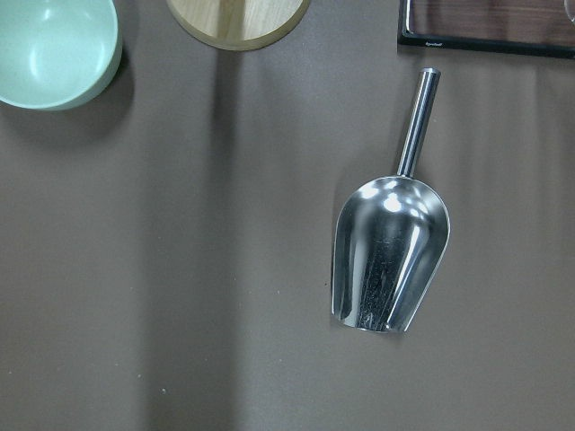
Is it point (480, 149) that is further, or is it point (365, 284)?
point (480, 149)

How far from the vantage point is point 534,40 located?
0.400 metres

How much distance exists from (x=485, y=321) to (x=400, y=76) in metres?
0.251

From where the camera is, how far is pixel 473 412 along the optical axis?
394mm

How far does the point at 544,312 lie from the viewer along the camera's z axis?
15.67 inches

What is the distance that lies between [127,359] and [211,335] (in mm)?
83

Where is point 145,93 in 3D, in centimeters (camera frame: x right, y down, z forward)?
(-14.0, -11.8, 40.5)

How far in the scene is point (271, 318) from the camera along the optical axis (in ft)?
1.302

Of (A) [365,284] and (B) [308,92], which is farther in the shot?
(B) [308,92]

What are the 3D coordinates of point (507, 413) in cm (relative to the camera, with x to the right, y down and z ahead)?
(20.8, 19.0, 39.4)

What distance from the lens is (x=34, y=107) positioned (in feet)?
1.148

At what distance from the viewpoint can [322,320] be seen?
397 millimetres

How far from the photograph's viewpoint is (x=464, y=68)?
408mm

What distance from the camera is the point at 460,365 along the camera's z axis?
0.396 m

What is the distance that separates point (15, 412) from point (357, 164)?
0.402 metres

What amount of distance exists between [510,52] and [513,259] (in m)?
0.203

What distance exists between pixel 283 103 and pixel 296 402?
287 mm

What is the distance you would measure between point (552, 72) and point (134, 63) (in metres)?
0.411

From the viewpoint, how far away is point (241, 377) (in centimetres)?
39.4

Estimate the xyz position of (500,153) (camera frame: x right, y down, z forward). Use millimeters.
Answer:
(207, -60, 404)
